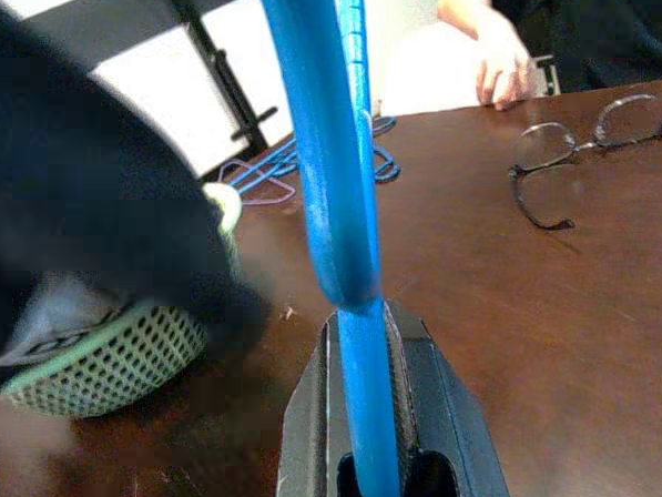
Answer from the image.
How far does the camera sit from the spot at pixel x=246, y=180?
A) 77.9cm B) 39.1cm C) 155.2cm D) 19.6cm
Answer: A
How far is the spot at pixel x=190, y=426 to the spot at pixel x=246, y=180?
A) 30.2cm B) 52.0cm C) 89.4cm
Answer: B
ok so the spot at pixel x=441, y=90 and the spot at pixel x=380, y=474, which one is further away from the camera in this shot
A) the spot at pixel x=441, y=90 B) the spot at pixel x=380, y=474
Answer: A
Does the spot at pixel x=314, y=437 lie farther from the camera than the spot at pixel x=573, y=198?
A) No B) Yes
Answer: A
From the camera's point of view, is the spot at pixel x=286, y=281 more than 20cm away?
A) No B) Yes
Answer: B
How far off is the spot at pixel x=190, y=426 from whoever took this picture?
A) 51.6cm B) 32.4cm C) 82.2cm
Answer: B
